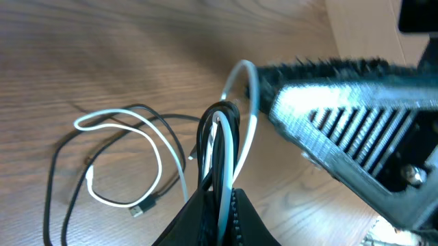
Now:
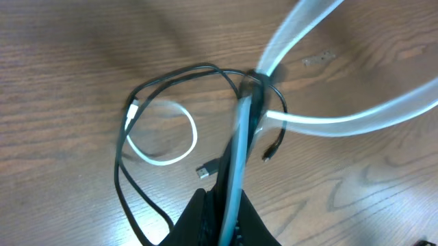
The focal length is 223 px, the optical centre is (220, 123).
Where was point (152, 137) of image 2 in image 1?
[81, 175]
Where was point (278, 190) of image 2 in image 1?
hidden
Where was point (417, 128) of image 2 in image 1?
hidden
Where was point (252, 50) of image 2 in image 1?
[188, 89]
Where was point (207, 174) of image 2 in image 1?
[140, 212]
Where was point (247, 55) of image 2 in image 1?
[183, 93]
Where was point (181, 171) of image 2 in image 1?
[112, 210]
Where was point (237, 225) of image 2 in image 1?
on the gripper
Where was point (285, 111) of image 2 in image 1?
hidden
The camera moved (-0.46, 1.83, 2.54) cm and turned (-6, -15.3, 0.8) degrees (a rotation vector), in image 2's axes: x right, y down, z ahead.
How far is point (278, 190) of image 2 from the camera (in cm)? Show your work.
Same point in image 1: hidden, so can't triangulate
Depth by eye: about 35.3 cm
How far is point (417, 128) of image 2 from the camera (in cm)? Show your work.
Same point in image 1: hidden, so can't triangulate
Depth by eye: about 49.5 cm
